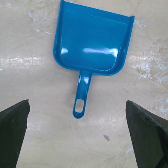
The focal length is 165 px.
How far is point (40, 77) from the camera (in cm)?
27.7
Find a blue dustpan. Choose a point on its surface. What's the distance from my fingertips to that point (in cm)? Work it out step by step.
Where the fingertips would meet: at (77, 105), depth ≈ 14.8 cm
Blue dustpan: at (91, 42), depth ≈ 28.0 cm
Forward = object depth − fingertip depth = 28.0 − 14.8 = 13.2 cm
Right of the fingertips ≈ 1.8 cm
Down from the fingertips ≈ -8.5 cm
Distance = √(forward² + right² + down²) = √(13.2² + 1.8² + (-8.5)²) = 15.8 cm
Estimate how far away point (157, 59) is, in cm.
29.3
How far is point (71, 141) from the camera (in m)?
0.287
